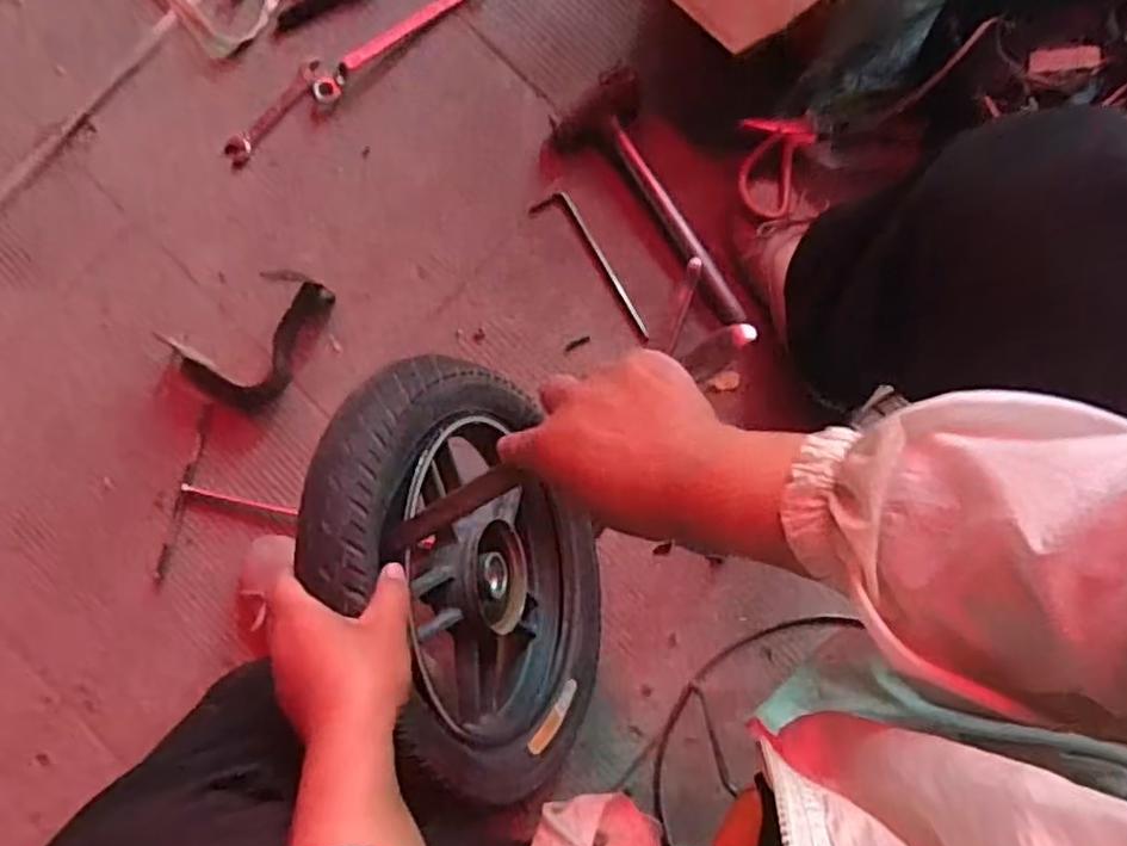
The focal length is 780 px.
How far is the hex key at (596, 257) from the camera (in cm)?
80.1
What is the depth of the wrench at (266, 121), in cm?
82.2
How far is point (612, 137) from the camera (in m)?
0.776
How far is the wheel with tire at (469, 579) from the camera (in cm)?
63.0
